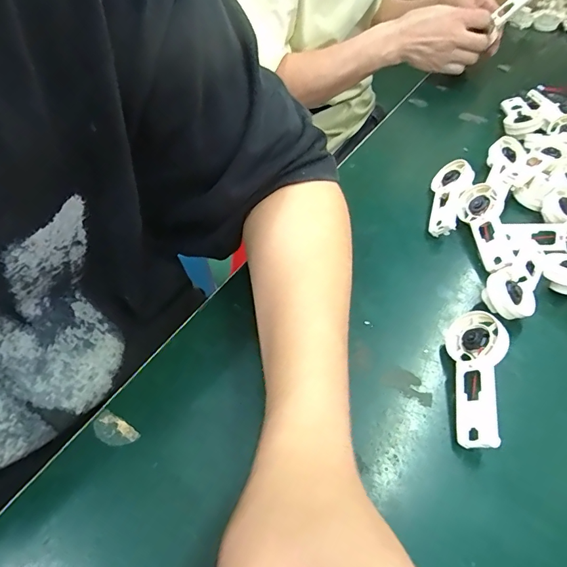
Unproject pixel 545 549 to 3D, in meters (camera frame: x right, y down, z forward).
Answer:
(0.141, 0.144, 0.224)

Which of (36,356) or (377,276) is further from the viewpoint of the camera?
(377,276)

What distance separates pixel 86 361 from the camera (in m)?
0.316

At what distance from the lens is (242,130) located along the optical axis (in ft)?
0.844

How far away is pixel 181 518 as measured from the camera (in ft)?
0.751

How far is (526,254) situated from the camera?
13.90 inches

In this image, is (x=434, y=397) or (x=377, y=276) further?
(x=377, y=276)

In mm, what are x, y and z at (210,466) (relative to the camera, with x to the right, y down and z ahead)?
(-43, 109, 245)

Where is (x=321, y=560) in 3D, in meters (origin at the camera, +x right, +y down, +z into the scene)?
(0.012, 0.087, 0.130)

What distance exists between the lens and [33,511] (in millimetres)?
233

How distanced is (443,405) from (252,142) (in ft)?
0.709

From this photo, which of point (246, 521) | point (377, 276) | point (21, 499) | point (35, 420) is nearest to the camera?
point (246, 521)

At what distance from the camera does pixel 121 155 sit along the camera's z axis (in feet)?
0.781

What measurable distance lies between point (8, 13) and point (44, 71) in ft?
0.081

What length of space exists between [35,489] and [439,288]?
31.7 centimetres

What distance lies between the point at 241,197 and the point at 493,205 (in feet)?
0.771

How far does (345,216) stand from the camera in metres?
0.296

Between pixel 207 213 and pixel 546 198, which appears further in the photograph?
pixel 546 198

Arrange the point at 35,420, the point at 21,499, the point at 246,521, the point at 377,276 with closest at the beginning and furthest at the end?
the point at 246,521 < the point at 21,499 < the point at 35,420 < the point at 377,276

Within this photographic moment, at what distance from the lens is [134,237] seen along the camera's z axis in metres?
0.290

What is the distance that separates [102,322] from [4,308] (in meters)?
0.076

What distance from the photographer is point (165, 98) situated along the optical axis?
0.230 m

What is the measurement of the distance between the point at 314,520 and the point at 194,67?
0.228 metres
